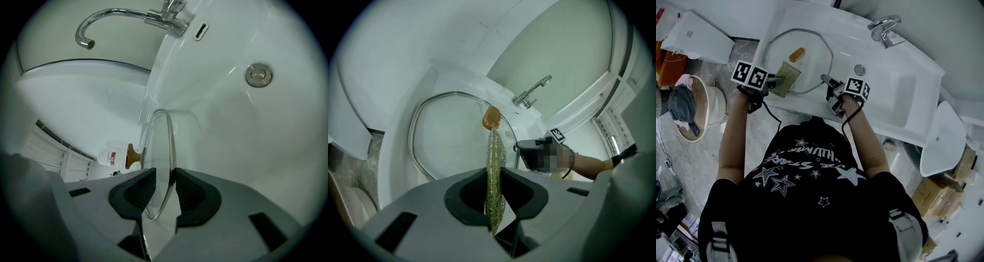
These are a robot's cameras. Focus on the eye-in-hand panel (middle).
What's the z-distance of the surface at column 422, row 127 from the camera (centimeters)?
11.7cm
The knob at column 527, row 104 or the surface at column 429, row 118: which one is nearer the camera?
The surface at column 429, row 118
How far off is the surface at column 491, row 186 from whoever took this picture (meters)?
0.079m
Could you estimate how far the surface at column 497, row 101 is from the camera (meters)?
0.365m
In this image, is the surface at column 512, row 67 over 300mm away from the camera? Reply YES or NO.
YES
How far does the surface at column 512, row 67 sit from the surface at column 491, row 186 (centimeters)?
62.8cm
